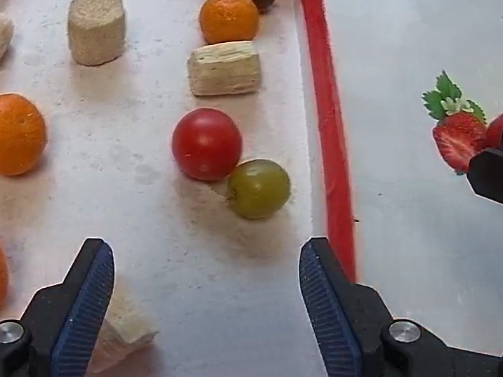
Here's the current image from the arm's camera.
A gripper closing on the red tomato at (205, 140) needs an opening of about 1.2 inches.
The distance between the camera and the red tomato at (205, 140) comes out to 7.2 inches.
